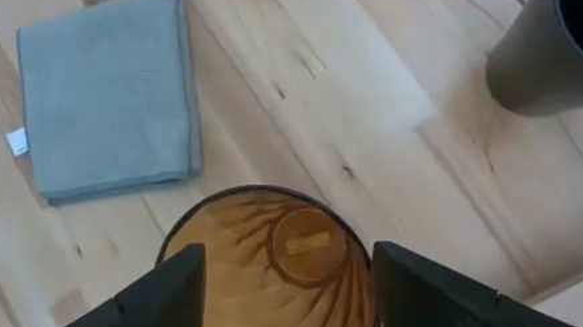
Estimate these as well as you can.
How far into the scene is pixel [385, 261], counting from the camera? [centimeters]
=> 9.8 centimeters.
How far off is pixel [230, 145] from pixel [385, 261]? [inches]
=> 9.7 inches.
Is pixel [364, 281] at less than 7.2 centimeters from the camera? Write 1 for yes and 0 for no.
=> 0
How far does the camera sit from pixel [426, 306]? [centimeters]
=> 8.1 centimeters.
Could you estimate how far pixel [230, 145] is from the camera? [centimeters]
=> 33.1 centimeters.
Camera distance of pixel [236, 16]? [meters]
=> 0.334 meters.
